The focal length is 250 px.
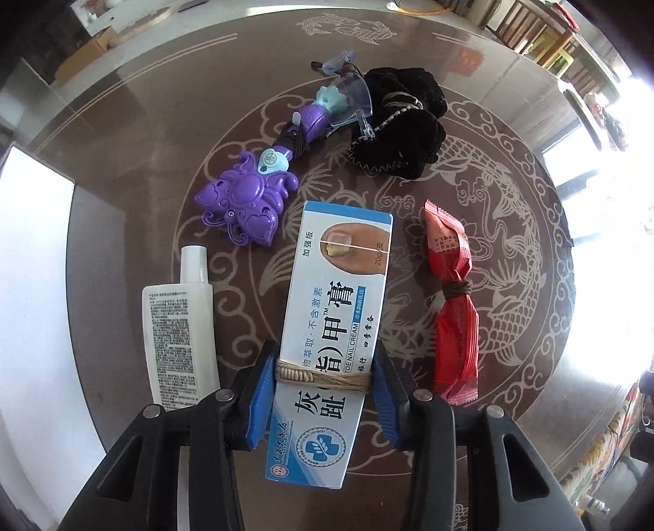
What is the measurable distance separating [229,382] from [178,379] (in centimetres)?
3.2

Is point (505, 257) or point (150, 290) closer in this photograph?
point (150, 290)

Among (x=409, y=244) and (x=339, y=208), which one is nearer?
(x=339, y=208)

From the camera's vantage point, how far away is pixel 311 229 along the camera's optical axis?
105 mm

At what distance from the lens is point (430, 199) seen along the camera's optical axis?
15.7 centimetres

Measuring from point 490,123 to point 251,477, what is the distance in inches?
14.57

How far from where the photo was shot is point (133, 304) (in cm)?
14.3

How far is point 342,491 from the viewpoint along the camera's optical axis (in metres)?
0.137

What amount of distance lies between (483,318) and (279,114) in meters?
0.213

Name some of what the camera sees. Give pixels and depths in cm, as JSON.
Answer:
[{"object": "purple plastic butterfly wand", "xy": [245, 202], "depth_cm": 13.1}, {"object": "white flat plastic tube", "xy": [182, 331], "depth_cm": 12.7}, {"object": "black velvet scrunchie", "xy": [399, 131], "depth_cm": 12.4}]

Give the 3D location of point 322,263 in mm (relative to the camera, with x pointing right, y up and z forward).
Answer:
(1, 8, 104)

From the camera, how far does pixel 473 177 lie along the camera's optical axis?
6.34 inches

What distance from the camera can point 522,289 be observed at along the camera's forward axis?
0.155 metres

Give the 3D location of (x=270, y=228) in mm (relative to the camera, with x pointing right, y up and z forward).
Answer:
(-27, 30, 134)

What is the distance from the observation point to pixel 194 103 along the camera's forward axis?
0.159m

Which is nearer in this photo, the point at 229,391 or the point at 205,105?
the point at 229,391

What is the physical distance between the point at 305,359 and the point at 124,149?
0.237 metres

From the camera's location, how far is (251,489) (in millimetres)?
134
